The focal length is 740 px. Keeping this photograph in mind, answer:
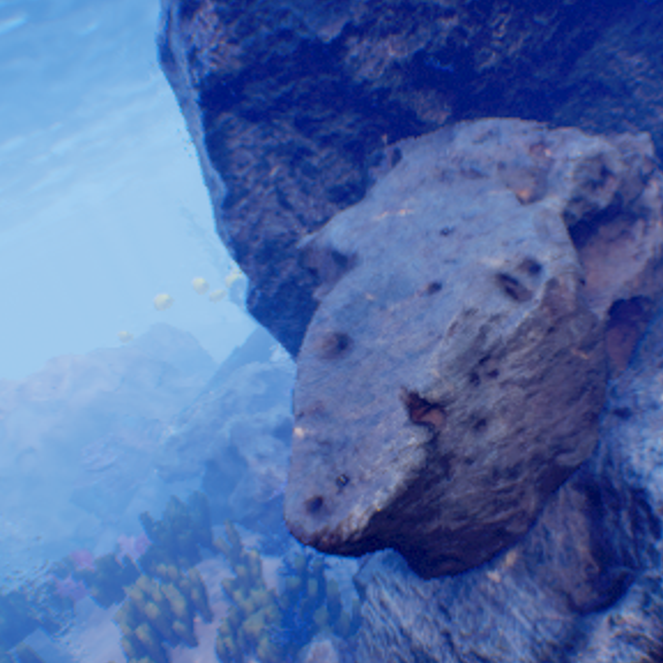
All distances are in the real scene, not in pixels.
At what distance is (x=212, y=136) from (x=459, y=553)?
397 cm

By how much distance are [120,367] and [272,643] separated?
16391 mm

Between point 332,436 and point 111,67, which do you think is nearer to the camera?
point 332,436

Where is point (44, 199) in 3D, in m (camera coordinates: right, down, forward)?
(-17.98, -8.23, 51.40)

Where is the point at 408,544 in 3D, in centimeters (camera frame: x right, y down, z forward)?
(46, 123, 412)

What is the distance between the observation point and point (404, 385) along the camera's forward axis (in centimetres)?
415

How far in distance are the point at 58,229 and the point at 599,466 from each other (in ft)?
237

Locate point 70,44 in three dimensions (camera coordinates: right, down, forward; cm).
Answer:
(-775, -863, 2465)

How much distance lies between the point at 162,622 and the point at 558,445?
21.0 feet

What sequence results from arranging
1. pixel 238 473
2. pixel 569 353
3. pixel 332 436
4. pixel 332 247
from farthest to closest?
pixel 238 473, pixel 332 247, pixel 569 353, pixel 332 436

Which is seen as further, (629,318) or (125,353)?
(125,353)

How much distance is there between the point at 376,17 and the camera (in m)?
5.34

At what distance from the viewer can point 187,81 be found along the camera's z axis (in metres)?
6.27

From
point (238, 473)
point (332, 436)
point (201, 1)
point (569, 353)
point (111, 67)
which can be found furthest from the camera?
point (111, 67)

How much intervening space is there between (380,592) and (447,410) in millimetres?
1421

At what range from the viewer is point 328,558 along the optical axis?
10319 mm

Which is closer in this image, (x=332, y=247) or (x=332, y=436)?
(x=332, y=436)

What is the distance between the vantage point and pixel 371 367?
430 cm

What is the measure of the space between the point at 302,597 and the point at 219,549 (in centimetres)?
194

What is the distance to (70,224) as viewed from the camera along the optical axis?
71528 millimetres

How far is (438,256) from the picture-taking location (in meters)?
4.72

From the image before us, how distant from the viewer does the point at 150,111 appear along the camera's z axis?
128 ft

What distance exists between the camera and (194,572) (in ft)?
31.2
